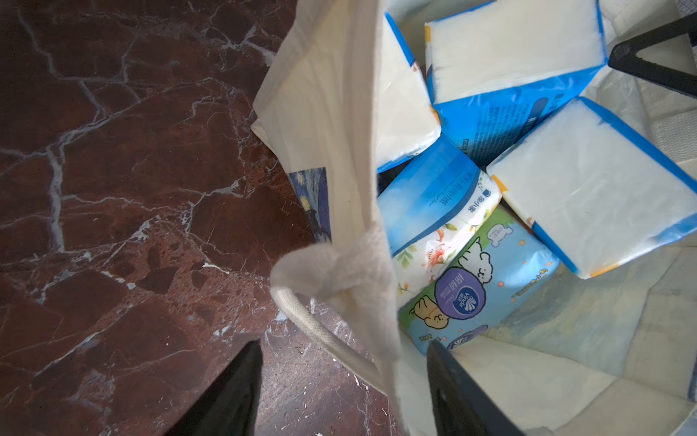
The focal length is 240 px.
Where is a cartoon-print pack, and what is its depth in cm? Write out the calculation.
Location: (504, 264)
Edge pixels: (448, 266), (503, 318)
Size in pixels = sqrt((503 - 448)**2 + (318 - 266)**2) = 76 px
Physical size ~ 6.0 cm
Depth = focal length * physical size / size in pixels = 240 * 6.0 / 76 = 18.9 cm
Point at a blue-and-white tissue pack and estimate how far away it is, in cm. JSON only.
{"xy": [514, 55], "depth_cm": 14.7}
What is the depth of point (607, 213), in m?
0.149
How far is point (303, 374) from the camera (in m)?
0.304
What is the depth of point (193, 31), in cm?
26.2
